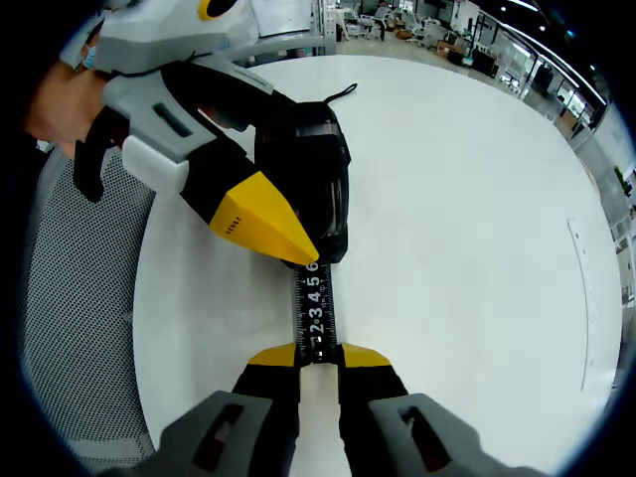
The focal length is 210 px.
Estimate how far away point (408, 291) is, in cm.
13.8
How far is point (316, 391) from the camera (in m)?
0.116
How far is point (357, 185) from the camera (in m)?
0.173
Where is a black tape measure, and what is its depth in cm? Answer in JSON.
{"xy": [316, 343], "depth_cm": 11.3}
